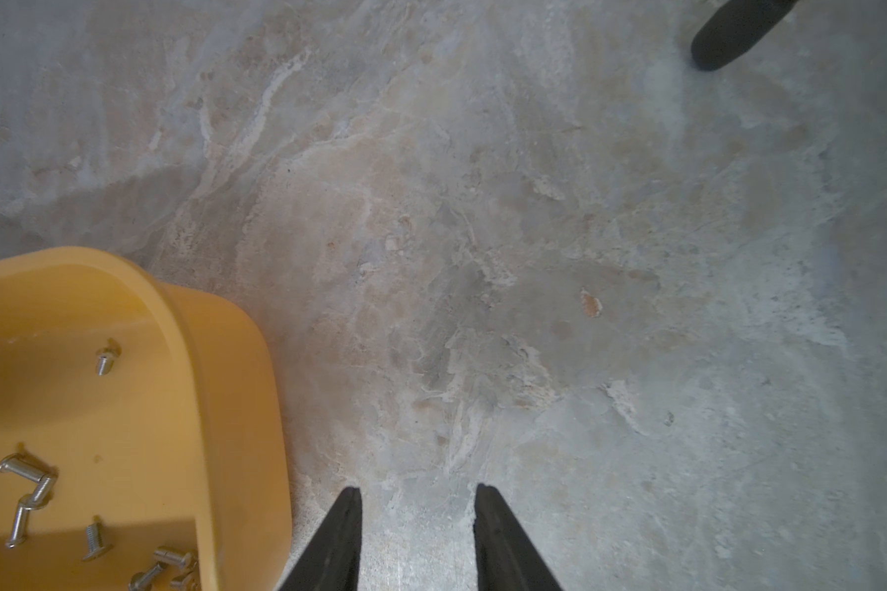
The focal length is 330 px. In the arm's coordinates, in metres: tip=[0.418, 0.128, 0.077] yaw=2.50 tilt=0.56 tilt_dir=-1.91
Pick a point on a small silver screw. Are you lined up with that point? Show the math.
Small silver screw: at (93, 532)
Where the gripper would land: (444, 437)
Error right in the picture: about -0.190 m
Error up in the picture: about -0.055 m
Picture right, in the arm's axes = (cos(yaw), sin(yaw)) = (cos(2.50), sin(2.50)) = (-0.801, 0.598)
Picture up, in the arm's axes = (-sin(yaw), cos(yaw)) = (-0.598, -0.801)
Move = error right * picture right + error up * picture up = -0.190 * (-0.801, 0.598) + (-0.055) * (-0.598, -0.801) = (0.185, -0.070) m
Goal = tip + move = (0.418, 0.128) + (0.185, -0.070) = (0.603, 0.058) m
Distance to move = sqrt(0.185^2 + (-0.070)^2) = 0.198 m
Lined up (within 0.02 m)? 0.198 >= 0.02, so no
